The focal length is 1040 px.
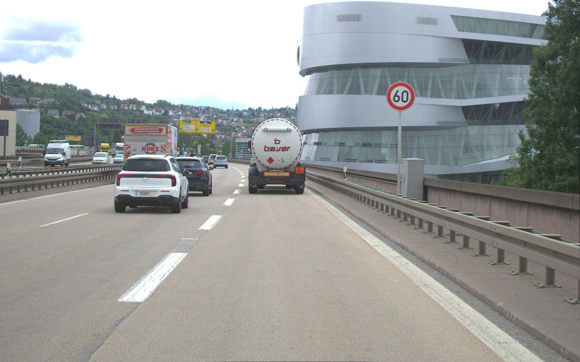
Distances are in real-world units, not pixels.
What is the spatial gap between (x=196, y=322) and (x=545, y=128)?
4001cm

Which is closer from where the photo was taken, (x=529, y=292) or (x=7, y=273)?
(x=529, y=292)

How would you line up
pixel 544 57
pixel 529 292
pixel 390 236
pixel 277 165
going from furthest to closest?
pixel 544 57 > pixel 277 165 > pixel 390 236 > pixel 529 292

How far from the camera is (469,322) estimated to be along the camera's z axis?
10126mm

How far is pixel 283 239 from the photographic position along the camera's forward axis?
66.5 ft

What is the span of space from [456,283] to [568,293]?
182 centimetres

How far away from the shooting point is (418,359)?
819 cm

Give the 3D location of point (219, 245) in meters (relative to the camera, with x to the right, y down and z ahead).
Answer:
(-1.26, 1.25, 19.14)

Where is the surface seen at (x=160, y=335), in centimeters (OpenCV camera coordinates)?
(-113, 140, 921)

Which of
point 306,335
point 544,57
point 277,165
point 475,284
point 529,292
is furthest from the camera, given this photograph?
point 544,57

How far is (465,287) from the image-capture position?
12.9m

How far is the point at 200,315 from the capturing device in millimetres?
10444

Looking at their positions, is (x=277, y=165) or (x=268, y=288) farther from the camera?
(x=277, y=165)

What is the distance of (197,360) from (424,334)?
7.77 ft

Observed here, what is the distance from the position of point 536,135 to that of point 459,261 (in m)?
33.6

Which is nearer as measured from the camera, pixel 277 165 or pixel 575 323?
pixel 575 323

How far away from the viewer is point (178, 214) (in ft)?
94.6

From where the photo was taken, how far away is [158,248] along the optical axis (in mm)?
18035

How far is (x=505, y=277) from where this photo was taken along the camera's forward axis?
43.8 ft

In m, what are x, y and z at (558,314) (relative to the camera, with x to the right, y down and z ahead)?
(2.68, 1.35, 10.25)

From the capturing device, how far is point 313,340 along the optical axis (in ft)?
29.5

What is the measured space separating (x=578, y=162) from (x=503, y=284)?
33559 mm

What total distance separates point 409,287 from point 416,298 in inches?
41.7
